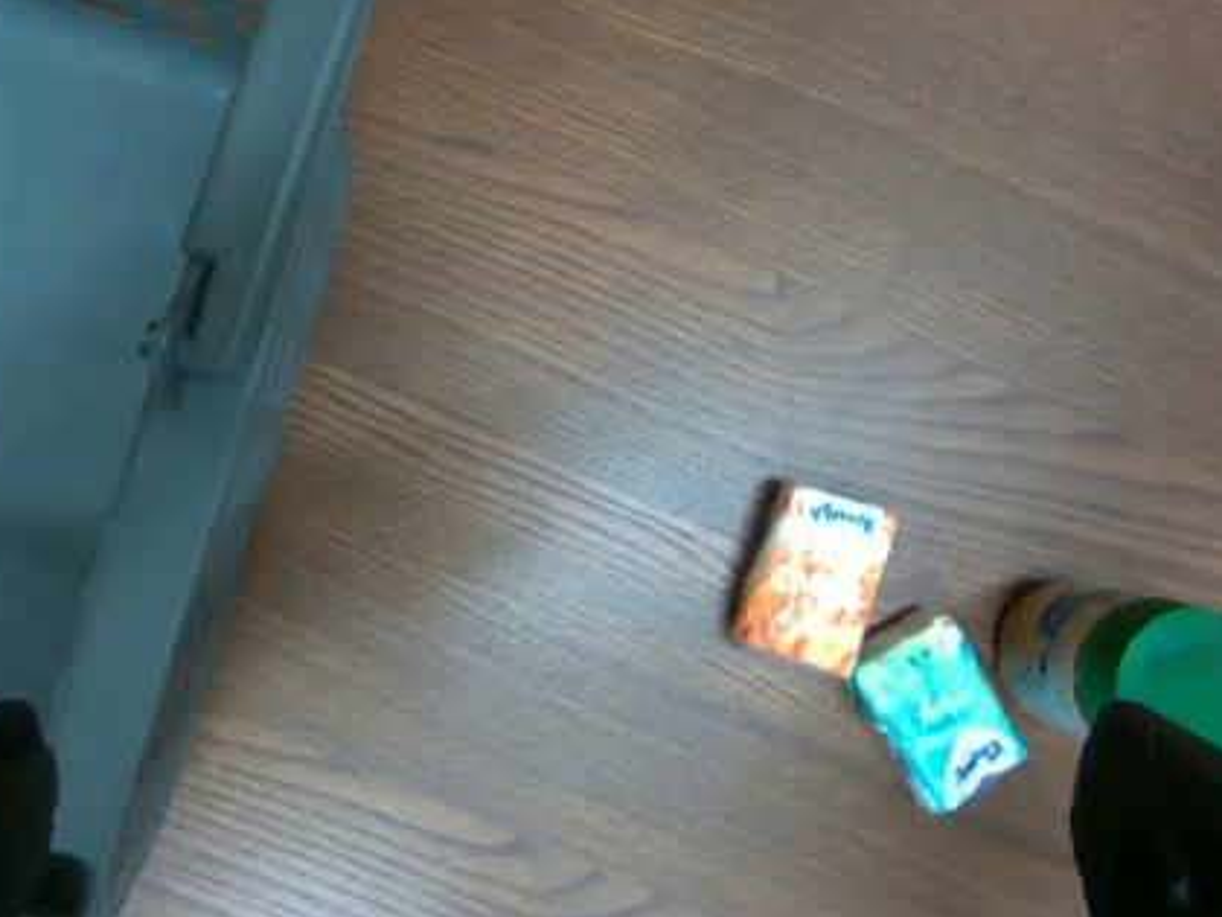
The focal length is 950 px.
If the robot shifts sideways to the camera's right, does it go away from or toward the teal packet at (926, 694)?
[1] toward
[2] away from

[1] toward

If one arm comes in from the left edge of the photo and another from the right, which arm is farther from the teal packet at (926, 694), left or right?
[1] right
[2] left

[2] left

